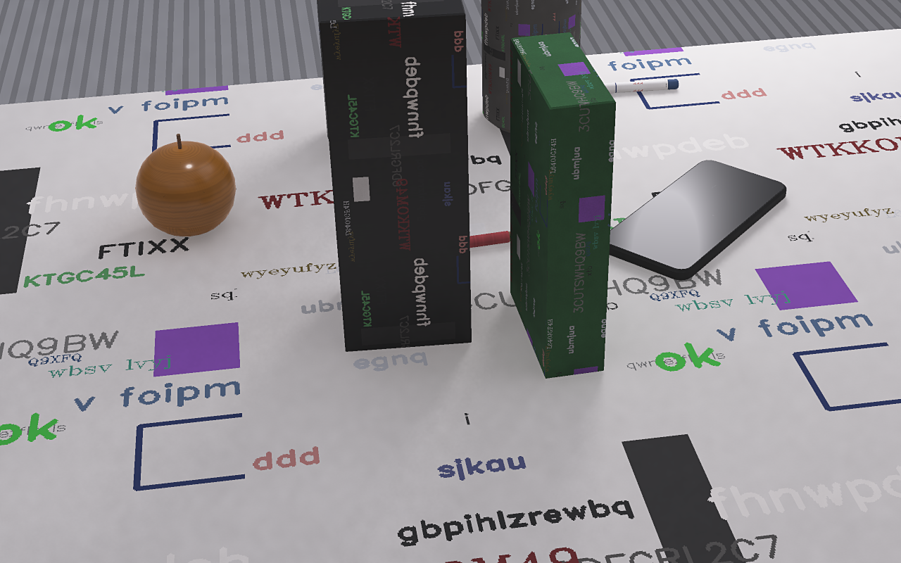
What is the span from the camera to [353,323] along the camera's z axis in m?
0.832

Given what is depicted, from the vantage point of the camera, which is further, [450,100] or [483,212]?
[483,212]

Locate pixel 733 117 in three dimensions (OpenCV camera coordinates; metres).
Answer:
(0.215, -0.125, 1.085)

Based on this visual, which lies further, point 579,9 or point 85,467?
point 579,9

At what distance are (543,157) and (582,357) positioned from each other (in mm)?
128

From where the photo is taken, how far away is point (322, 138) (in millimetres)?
1072

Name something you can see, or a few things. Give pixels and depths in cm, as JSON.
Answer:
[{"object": "phone", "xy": [694, 219], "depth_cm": 94.5}]

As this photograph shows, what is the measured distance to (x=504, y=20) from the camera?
3.339ft

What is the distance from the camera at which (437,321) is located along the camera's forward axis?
83.7cm

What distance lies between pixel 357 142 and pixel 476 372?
154 mm

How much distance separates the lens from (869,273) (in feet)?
2.955

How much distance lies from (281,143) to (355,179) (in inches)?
11.83

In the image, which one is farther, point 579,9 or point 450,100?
point 579,9

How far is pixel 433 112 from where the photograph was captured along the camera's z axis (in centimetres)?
76.2

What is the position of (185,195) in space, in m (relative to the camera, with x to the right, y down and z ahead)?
(-0.171, -0.055, 0.919)

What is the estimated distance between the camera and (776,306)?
87.2 centimetres

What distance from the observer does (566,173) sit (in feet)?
2.442

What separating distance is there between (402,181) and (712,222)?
25.5cm
